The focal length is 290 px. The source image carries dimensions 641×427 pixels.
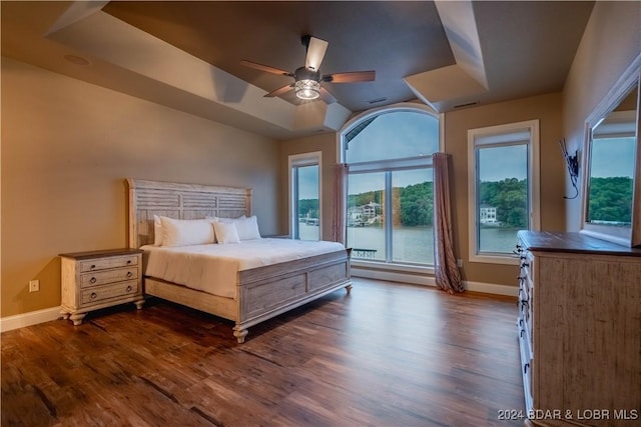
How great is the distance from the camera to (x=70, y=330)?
2.96 meters

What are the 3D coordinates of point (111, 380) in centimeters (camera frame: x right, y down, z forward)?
(-147, 118, 206)

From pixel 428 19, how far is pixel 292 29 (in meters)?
1.33

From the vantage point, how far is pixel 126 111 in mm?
3871

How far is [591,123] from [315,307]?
319 centimetres

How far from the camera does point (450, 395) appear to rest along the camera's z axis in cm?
188

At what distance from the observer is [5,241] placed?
294 cm

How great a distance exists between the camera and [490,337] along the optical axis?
274 cm

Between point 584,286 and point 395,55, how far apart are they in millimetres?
3063

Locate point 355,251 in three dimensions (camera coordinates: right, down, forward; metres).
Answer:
(0.66, 0.73, 5.62)

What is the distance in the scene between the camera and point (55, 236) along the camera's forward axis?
10.7ft

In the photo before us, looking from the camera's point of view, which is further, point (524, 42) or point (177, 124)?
point (177, 124)

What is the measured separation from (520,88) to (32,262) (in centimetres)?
596

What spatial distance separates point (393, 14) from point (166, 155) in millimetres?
3495

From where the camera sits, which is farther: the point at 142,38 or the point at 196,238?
the point at 196,238

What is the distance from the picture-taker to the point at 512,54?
9.25ft

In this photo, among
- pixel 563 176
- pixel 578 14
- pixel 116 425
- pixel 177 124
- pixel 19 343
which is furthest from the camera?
pixel 177 124

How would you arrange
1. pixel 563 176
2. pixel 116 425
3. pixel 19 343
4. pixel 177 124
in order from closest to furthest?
pixel 116 425 → pixel 19 343 → pixel 563 176 → pixel 177 124

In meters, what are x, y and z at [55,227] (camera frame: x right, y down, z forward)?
(-2.95, 0.16, 3.26)

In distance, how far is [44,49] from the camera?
2799 millimetres

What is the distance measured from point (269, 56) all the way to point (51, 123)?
2.54m

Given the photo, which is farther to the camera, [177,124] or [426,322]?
[177,124]

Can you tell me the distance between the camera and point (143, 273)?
146 inches
